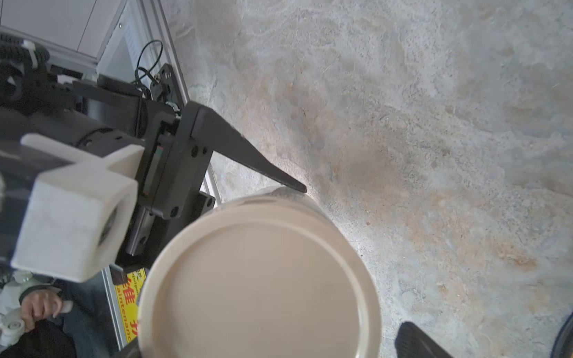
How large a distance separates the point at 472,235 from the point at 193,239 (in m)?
0.243

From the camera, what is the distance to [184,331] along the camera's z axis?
72 millimetres

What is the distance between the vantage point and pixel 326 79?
285mm

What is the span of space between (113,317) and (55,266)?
786mm

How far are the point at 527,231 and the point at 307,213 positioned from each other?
0.747 feet

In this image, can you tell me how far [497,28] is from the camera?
0.204m

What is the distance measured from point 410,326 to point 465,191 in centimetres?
17.7

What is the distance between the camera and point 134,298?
1.838ft

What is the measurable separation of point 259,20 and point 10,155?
13.18 inches

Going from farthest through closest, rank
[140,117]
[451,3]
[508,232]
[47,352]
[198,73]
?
1. [47,352]
2. [198,73]
3. [140,117]
4. [451,3]
5. [508,232]

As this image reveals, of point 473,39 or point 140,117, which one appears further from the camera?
point 140,117

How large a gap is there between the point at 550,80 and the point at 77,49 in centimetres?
87.5

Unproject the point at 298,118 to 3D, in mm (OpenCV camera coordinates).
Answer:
(14, -71, 306)

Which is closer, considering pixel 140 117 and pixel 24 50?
pixel 24 50

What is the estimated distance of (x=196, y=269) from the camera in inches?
2.80

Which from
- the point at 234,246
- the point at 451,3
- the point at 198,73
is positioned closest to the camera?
the point at 234,246

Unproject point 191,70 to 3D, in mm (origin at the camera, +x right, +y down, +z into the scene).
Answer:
(-169, -177, 422)

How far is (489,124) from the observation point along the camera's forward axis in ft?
0.672

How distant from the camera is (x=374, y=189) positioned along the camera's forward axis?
0.254 m

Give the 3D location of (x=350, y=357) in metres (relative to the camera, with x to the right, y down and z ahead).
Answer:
(0.021, 0.054, 0.071)

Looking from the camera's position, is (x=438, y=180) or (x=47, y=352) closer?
(x=438, y=180)

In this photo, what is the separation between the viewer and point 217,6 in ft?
1.259

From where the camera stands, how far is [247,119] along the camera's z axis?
0.353 m
